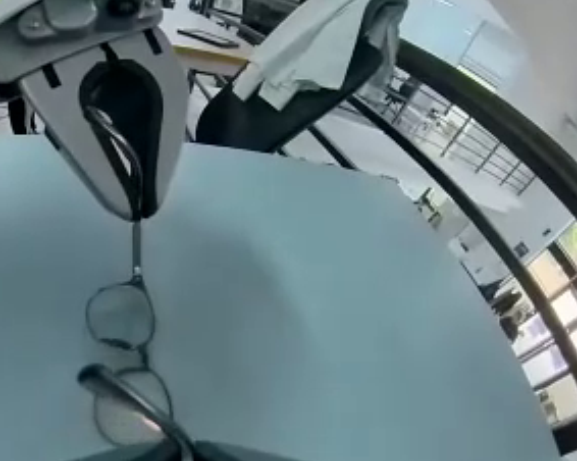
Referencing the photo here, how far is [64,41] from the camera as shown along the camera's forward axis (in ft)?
0.42

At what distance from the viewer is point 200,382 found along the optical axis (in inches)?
8.01

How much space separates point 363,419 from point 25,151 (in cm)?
47.2

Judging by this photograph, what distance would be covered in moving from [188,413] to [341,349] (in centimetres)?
16.4

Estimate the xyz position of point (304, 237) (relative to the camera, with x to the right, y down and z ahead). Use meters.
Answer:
(0.021, 0.009, 0.394)

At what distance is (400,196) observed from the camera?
0.65 meters

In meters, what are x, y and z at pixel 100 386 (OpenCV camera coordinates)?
(-0.125, 0.106, 0.164)

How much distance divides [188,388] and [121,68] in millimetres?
221

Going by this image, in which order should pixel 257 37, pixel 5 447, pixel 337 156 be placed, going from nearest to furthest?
1. pixel 5 447
2. pixel 337 156
3. pixel 257 37

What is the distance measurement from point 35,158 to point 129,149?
23.2 cm

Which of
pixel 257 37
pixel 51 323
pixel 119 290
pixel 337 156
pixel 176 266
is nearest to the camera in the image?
pixel 51 323

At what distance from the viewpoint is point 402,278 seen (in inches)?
17.10

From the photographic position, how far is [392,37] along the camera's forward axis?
721 millimetres

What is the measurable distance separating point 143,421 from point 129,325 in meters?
0.08

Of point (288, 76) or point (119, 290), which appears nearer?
point (119, 290)

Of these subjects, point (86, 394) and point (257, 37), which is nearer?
point (86, 394)

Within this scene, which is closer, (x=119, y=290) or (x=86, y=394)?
(x=86, y=394)

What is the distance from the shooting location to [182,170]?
386mm

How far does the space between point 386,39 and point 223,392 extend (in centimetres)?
79.9

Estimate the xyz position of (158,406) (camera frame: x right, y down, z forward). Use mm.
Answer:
(-85, 121, 174)

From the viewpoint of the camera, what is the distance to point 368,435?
0.24m

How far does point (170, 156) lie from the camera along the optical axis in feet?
0.62

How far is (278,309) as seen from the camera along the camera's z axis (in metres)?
0.29
